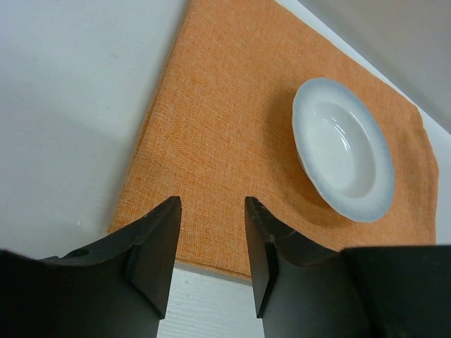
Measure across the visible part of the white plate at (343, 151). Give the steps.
Physical size: about 18.0 cm
Edges: (304, 83), (380, 217)
Size in pixels = sqrt((380 - 304)^2 + (217 - 83)^2) = 154 px
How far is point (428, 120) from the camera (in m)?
0.60
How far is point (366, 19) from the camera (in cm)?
48.0
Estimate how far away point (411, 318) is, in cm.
3.0
